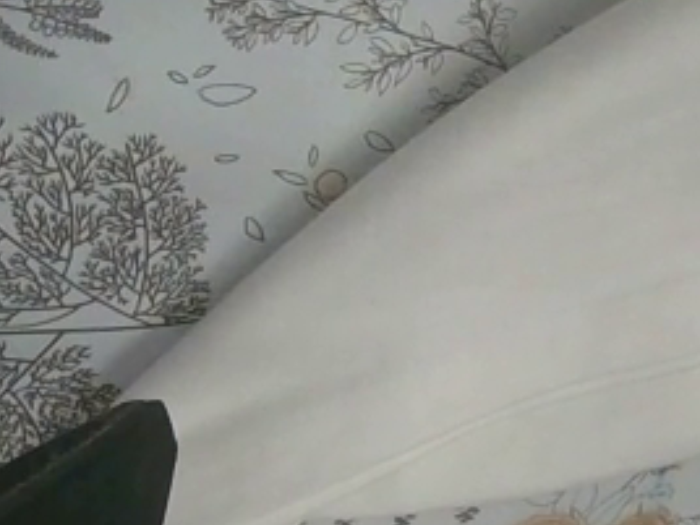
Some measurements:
Roughly how far is the spot at (84, 113) from the spot at (231, 317) in the actual scene? In mm, please. Just the number. 54
From the camera, how far is the spot at (523, 144)? In mm, please. Just the number. 213
Which is further into the scene, the spot at (690, 476) or the spot at (515, 351)? spot at (690, 476)
Camera-to-spot at (231, 317) range? In mm, please. Just the number. 229
Estimate the camera's range to the spot at (84, 113). In mm, please. Just the number. 203
